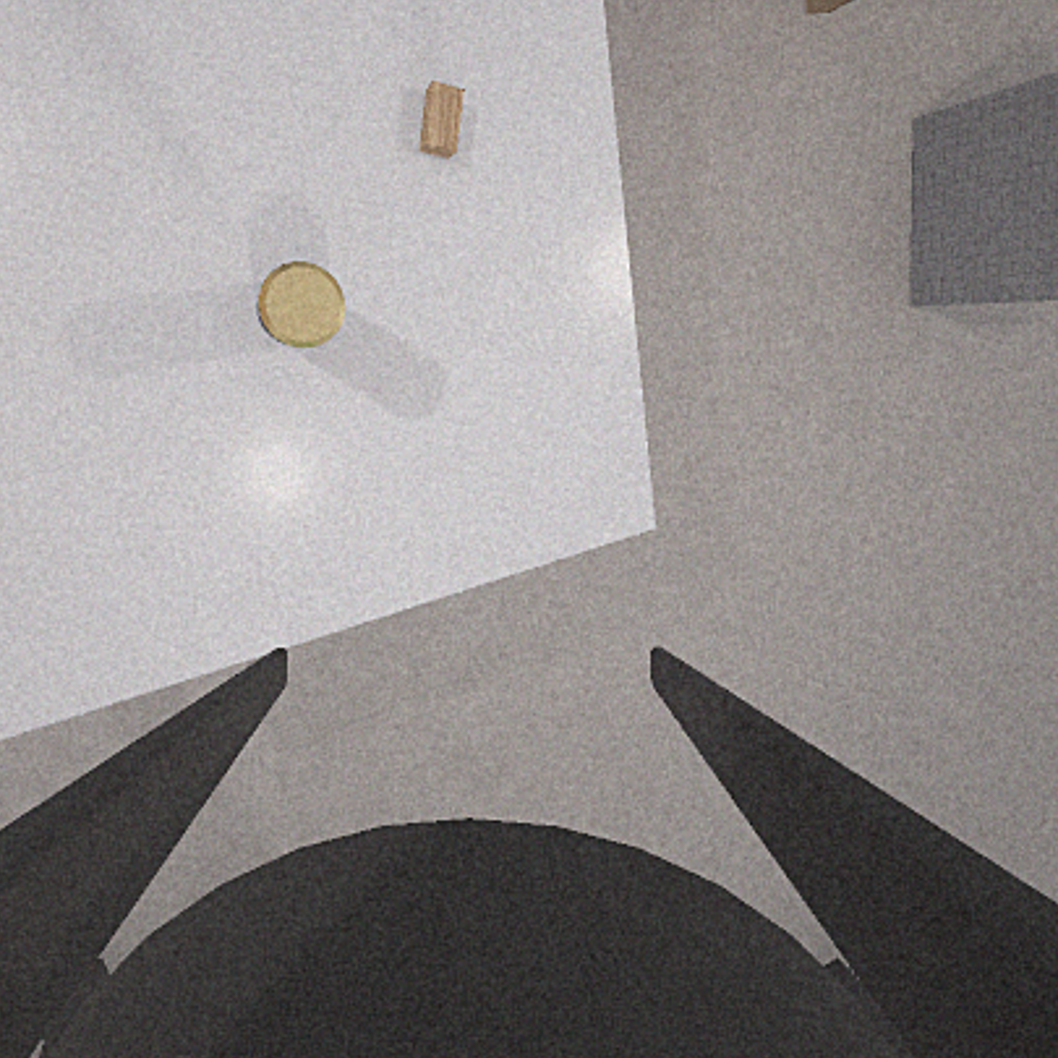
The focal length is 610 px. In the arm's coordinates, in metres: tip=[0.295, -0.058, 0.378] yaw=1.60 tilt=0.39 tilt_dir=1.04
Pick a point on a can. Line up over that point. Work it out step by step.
Can: at (301, 304)
Where the gripper would land: (318, 435)
Gap right in the image ≈ -0.018 m
Gap up in the image ≈ 0.105 m
Image right, in the arm's axes = (cos(yaw), sin(yaw)) = (cos(1.60), sin(1.60)) = (-0.029, 1.000)
Image up, in the arm's axes = (-sin(yaw), cos(yaw)) = (-1.000, -0.029)
Move = gap right × image right + gap up × image up = -0.018 × (-0.029, 1.000) + 0.105 × (-1.000, -0.029) = (-0.104, -0.021) m
Target = tip + move = (0.295, -0.058) + (-0.104, -0.021) = (0.191, -0.079) m
Distance to move = √((-0.104)² + (-0.021)²) = 0.106 m
Already lined up (within 0.02 m)? 0.106 ≥ 0.02, so no
